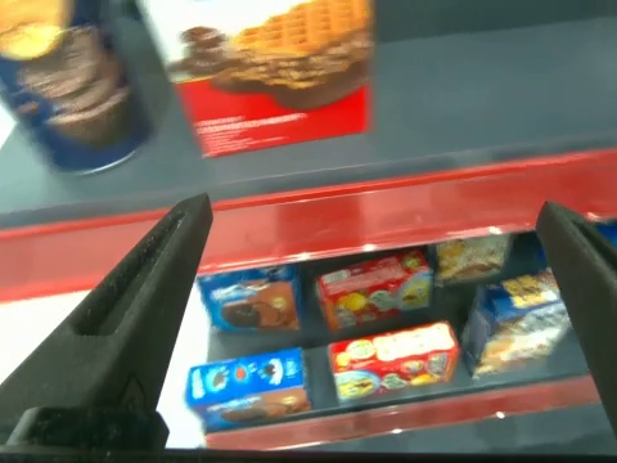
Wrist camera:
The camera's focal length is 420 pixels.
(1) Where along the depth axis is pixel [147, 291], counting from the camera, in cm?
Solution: It's roughly 9 centimetres from the lens.
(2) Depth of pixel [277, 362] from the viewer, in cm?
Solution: Looks like 51 centimetres.
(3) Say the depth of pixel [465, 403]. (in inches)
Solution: Somewhere near 21 inches.
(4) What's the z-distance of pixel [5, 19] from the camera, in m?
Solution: Estimated at 0.20 metres.
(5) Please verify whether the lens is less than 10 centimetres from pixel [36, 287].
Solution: no
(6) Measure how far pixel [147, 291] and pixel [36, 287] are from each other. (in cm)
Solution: Looks like 20 centimetres.
